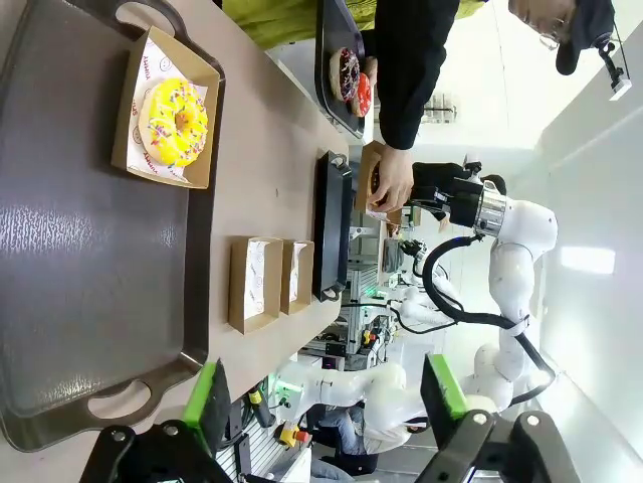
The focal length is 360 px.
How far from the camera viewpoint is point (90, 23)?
0.237 meters

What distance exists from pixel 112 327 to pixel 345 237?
886 millimetres

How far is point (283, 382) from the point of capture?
1067 mm

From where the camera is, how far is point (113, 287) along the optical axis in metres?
0.308

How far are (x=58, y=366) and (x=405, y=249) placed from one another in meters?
2.836

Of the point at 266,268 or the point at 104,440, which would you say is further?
the point at 266,268

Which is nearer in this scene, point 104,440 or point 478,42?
point 104,440

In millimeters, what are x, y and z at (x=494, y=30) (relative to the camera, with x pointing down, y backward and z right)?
(-2649, -3558, 2141)

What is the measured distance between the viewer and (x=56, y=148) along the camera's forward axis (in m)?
0.234

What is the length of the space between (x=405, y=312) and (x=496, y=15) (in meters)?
3.752

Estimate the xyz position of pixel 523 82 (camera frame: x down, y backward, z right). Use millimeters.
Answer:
(-2008, -3646, 2485)

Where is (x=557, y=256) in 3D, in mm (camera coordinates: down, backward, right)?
(102, -3302, 2512)

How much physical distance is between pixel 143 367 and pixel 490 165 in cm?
462.6

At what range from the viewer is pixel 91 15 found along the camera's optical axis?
0.235 meters

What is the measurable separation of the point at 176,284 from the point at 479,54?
4.627m

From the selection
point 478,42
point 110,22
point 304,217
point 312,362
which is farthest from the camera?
point 478,42

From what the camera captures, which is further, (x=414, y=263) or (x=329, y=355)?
(x=414, y=263)

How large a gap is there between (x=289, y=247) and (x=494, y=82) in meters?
4.308

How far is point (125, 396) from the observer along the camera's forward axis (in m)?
0.315

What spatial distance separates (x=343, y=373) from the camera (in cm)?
108.9

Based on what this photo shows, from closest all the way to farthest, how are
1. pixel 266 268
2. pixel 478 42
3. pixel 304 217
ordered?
1. pixel 266 268
2. pixel 304 217
3. pixel 478 42

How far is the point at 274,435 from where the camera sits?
1.092m

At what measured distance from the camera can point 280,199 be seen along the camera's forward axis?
2.253 feet
